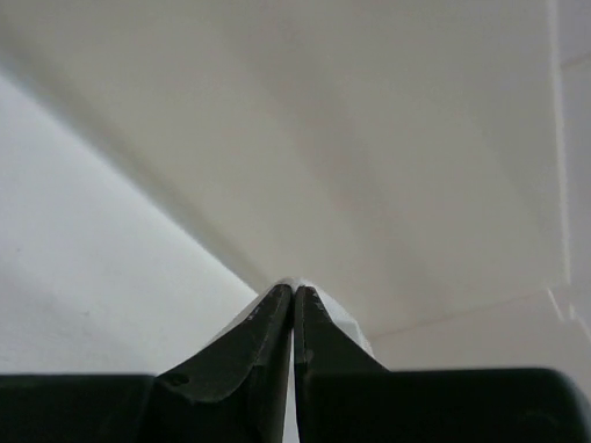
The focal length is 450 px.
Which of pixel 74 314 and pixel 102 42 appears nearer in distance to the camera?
pixel 74 314

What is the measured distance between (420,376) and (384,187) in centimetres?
65.8

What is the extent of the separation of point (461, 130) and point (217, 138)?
321mm

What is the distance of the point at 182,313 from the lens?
2.031 feet

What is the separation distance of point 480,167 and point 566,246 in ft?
1.052

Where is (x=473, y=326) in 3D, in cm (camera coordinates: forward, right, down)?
(95.7, 38.4, 22.7)

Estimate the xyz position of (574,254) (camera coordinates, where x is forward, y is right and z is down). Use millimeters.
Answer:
(866, 546, 65)

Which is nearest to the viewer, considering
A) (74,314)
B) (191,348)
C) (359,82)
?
(74,314)

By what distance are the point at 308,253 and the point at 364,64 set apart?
1.188 feet

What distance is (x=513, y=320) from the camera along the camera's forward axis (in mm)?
925

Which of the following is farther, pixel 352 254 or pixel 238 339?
pixel 352 254

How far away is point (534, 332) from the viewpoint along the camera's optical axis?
89.7 cm

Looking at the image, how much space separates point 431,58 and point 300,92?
15.4cm

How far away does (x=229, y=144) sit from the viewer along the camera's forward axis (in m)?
0.601

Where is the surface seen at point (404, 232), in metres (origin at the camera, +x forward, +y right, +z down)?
(0.762, 0.185, 0.019)

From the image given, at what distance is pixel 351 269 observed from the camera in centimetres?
83.8

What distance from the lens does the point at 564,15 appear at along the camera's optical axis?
54.2 centimetres

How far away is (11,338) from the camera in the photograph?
0.388 meters

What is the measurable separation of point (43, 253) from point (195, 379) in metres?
0.442

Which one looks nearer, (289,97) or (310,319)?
(310,319)

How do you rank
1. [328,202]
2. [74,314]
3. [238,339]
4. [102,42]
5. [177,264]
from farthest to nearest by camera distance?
[328,202], [177,264], [102,42], [74,314], [238,339]

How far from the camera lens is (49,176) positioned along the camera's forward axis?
49.3 centimetres

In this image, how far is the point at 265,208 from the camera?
2.287ft
